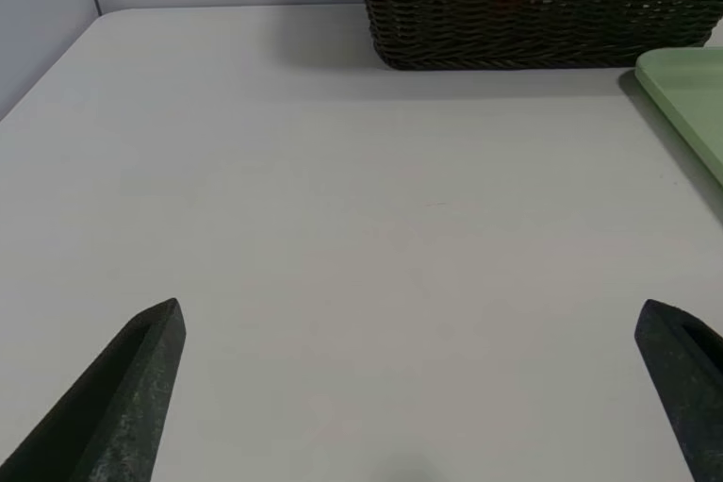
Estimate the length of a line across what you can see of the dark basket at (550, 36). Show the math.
Real size ≈ 23.2 cm
Opposite edges: (370, 33), (711, 33)
Apparent size = 711 - 370 = 341 px
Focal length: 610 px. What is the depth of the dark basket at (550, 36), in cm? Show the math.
Distance = focal length * real size / apparent size = 610 * 23.2 / 341 = 41.5 cm
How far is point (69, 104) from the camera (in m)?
0.416
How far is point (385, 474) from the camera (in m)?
0.206
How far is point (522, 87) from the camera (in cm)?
41.2
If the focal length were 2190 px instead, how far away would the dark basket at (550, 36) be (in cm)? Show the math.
Distance = focal length * real size / apparent size = 2190 * 23.2 / 341 = 149.0 cm
